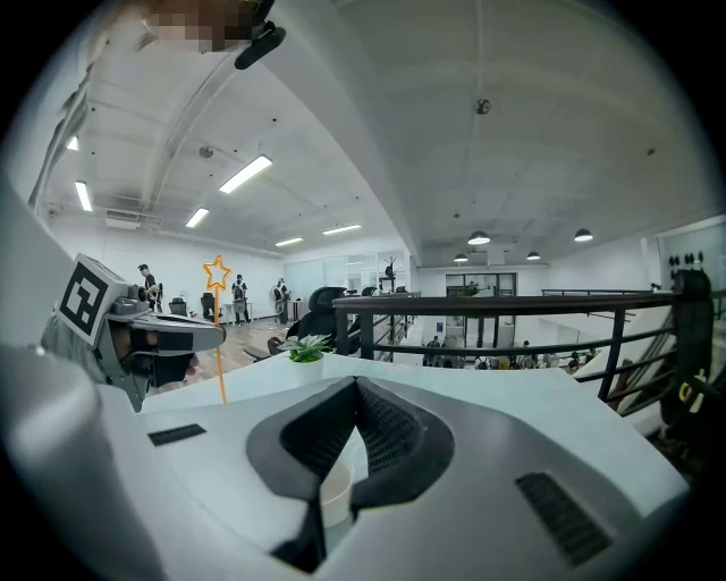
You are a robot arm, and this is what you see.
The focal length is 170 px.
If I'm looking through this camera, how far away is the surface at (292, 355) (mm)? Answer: 474mm
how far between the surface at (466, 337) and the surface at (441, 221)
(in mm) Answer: 4574mm
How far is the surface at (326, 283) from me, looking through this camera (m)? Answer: 5.557m
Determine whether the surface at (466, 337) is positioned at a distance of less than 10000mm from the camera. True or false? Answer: True
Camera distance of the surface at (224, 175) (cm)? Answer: 254.0cm
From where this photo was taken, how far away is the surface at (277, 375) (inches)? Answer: 21.5in
